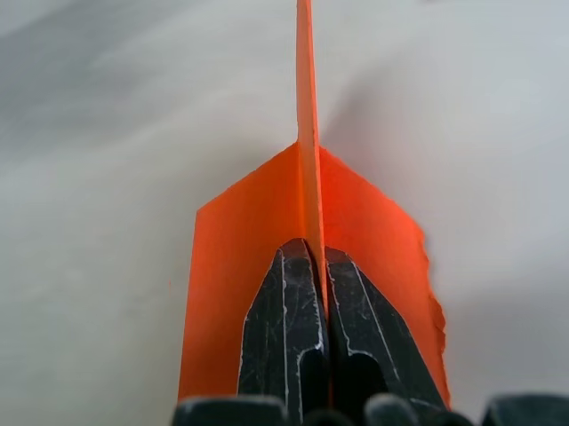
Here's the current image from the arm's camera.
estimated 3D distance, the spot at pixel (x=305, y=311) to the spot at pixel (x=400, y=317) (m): 0.019
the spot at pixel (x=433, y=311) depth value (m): 0.112
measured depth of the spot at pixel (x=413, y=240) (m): 0.128
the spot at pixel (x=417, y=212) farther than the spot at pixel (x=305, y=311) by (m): 0.070
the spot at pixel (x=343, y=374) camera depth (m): 0.061
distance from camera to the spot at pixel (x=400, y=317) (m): 0.067
